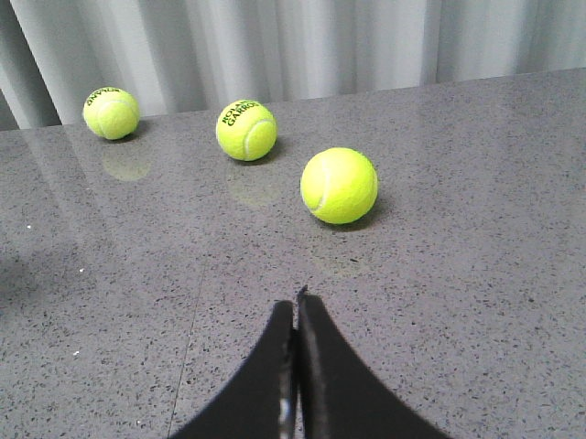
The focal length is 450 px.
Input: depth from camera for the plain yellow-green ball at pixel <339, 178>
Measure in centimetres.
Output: 36.7cm
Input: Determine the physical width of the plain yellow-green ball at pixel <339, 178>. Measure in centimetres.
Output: 6.5cm
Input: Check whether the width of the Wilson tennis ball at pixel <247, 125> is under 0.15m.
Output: yes
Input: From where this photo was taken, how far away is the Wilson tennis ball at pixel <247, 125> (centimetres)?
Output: 47.7cm
